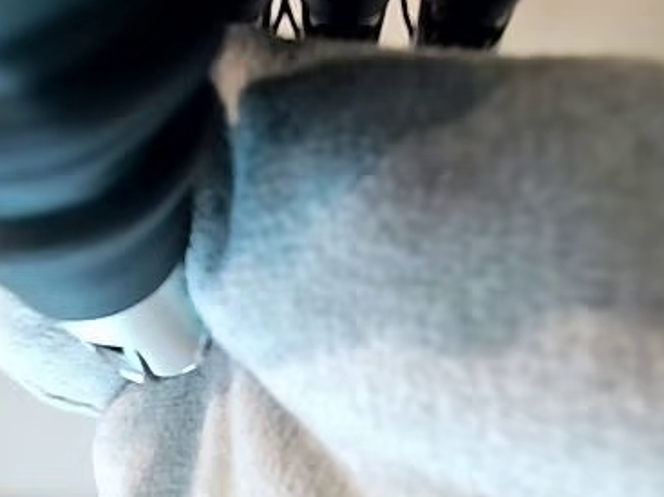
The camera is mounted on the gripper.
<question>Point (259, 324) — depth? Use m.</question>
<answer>0.097 m</answer>
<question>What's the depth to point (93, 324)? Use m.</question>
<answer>0.096 m</answer>
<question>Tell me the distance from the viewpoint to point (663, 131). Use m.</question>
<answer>0.082 m</answer>
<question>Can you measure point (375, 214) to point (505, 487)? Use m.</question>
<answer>0.042 m</answer>
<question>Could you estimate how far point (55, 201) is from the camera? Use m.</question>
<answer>0.065 m</answer>
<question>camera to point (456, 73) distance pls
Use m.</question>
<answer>0.089 m</answer>
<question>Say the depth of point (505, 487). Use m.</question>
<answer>0.083 m</answer>
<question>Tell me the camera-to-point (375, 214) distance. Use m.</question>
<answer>0.089 m</answer>
